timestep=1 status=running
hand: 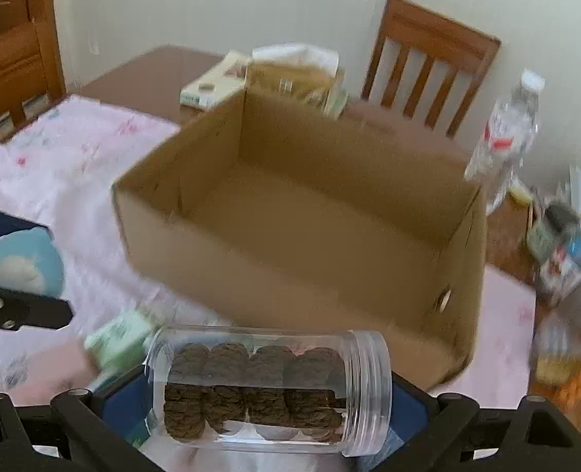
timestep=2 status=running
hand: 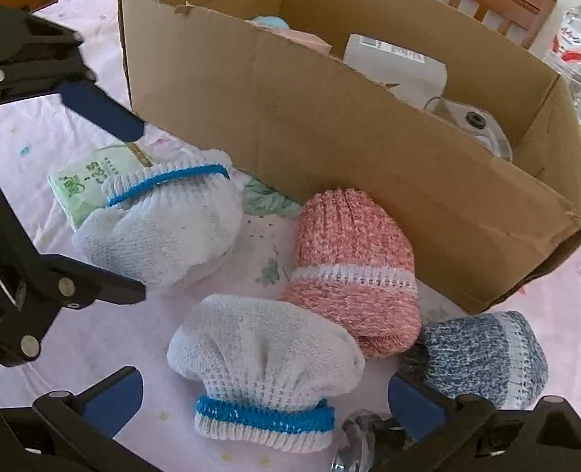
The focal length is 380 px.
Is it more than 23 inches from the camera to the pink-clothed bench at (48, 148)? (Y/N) N
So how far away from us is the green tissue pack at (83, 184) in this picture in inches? That's 7.8 inches.
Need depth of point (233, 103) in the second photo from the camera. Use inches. Point (233, 103) in the second photo sits about 8.2 inches away.
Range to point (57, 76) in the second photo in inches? 5.6 inches, roughly.
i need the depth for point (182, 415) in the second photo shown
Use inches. I'd say 6.2 inches.
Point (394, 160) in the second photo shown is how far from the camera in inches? 6.9 inches.
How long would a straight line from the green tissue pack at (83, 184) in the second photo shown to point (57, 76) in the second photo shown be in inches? Best guess: 2.9 inches.
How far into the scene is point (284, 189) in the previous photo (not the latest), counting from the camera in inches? Maybe 18.1 inches.
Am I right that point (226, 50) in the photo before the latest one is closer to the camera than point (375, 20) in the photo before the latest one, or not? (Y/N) N
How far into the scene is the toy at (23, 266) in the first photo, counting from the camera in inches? It's about 5.7 inches away.
